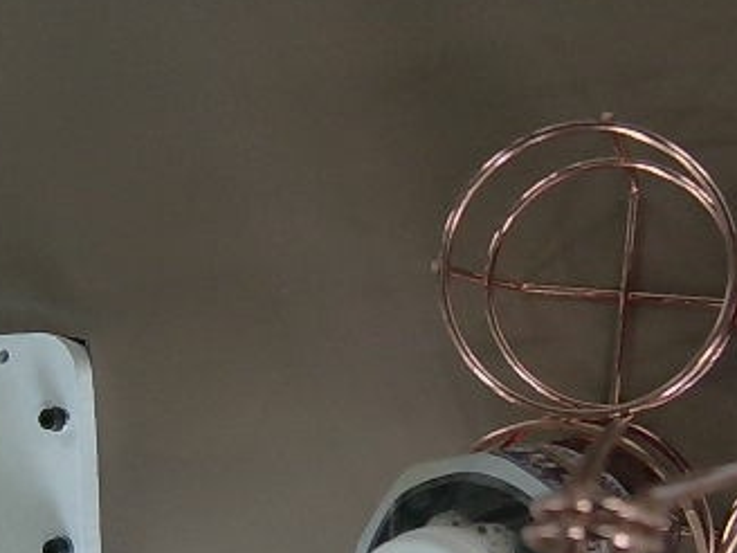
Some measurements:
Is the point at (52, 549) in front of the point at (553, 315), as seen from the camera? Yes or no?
No
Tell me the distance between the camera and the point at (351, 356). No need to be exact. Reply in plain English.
It's about 0.46 m away.
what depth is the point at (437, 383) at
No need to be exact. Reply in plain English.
Close to 0.44 m.
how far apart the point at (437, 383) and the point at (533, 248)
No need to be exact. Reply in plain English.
I get 0.07 m.
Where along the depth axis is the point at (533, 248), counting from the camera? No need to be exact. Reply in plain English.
Approximately 0.43 m.
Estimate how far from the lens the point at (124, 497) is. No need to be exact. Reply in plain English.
About 0.49 m from the camera.
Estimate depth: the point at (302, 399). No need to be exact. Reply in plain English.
It's 0.46 m away.
